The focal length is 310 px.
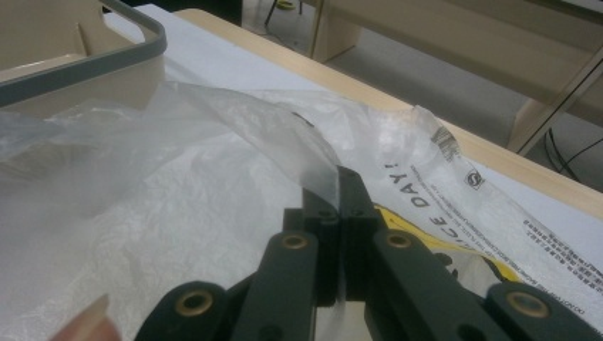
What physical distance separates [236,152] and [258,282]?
263 mm

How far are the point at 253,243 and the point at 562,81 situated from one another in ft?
5.078

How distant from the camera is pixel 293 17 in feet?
7.521

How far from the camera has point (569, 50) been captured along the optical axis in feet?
3.882

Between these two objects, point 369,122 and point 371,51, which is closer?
point 369,122

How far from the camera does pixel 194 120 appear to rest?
32.2cm

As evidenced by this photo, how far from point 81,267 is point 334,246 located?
218 mm

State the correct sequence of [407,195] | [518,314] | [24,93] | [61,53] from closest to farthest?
1. [518,314]
2. [24,93]
3. [407,195]
4. [61,53]

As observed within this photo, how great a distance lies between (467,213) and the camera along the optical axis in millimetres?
273

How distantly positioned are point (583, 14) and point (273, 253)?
156.8cm

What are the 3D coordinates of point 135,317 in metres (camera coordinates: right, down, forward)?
(-0.107, 0.096, 0.200)

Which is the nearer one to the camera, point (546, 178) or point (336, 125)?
point (336, 125)

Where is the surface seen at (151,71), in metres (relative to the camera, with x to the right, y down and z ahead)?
(-0.149, -0.098, 0.306)

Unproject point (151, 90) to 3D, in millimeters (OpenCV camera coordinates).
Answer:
(-155, -83, 319)

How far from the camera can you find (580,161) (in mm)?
1516

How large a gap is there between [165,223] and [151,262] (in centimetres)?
3.4

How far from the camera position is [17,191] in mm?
248

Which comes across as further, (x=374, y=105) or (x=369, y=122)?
(x=374, y=105)

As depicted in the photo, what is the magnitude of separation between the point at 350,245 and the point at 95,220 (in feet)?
0.786

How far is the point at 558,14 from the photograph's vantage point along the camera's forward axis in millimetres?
1148

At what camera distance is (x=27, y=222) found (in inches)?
9.19

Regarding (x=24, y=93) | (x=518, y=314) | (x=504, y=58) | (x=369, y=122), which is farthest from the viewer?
(x=504, y=58)

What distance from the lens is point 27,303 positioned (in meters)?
0.196
